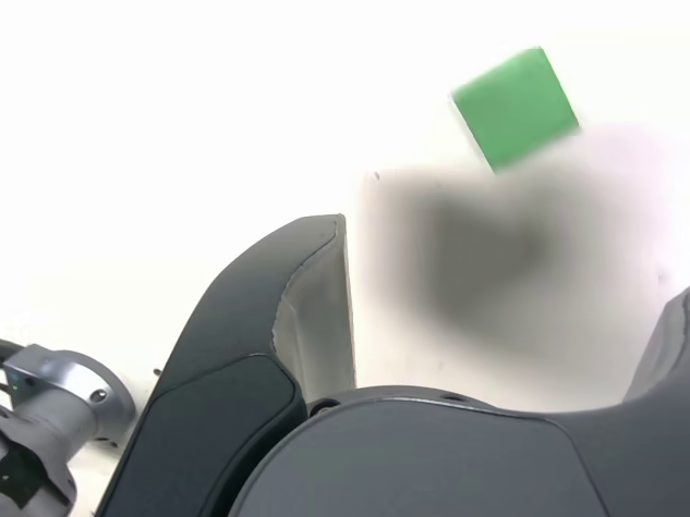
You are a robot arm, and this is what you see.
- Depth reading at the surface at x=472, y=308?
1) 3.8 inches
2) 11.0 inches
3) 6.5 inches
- 2
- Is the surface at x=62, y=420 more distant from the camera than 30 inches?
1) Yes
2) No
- 2
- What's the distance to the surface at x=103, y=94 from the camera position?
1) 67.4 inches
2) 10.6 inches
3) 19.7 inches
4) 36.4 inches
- 2
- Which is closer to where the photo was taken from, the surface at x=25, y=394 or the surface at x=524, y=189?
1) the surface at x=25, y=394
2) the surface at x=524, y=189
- 2
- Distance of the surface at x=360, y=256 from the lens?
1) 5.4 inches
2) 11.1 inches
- 2
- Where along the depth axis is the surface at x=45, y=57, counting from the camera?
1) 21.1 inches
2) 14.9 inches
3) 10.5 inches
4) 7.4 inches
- 3
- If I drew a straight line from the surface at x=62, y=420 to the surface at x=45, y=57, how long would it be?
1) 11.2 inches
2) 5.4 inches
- 1
